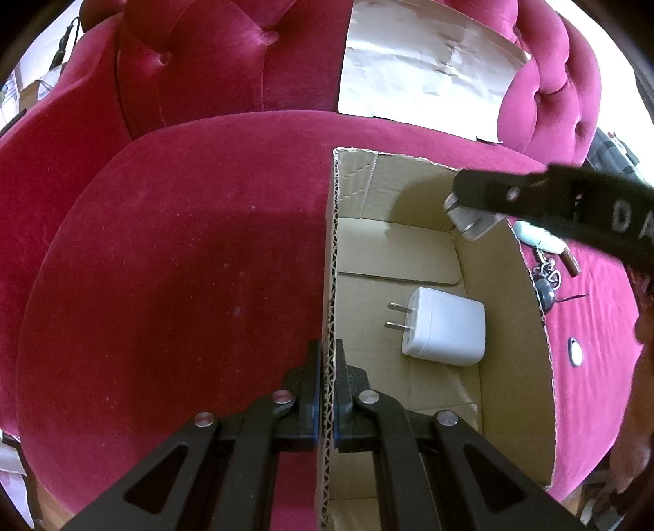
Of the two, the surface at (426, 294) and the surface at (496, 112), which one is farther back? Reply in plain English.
In terms of distance to the camera, between the surface at (426, 294) and the surface at (496, 112) the larger belongs to the surface at (496, 112).

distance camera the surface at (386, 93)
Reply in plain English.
Measured from the camera, the surface at (386, 93) is 12.0 inches away.

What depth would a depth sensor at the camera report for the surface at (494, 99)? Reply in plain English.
The camera is separated from the surface at (494, 99) by 11.3 inches.

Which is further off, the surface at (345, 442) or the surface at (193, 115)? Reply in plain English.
Comparing how far the surface at (345, 442) and the surface at (193, 115) are from the camera, the farther is the surface at (193, 115).

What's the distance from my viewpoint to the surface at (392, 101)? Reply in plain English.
The camera is separated from the surface at (392, 101) by 12.3 inches.

